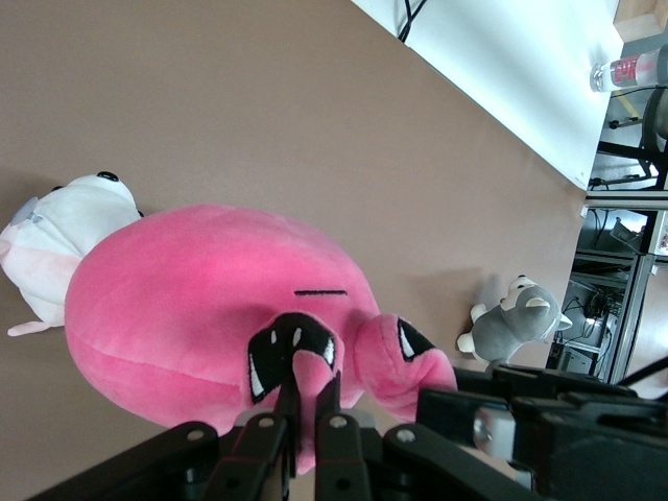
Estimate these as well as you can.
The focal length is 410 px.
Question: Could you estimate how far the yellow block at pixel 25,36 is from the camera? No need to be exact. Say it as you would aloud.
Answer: Not in frame.

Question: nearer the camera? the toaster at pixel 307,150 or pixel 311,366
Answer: Not visible.

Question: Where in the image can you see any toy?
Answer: 209,291

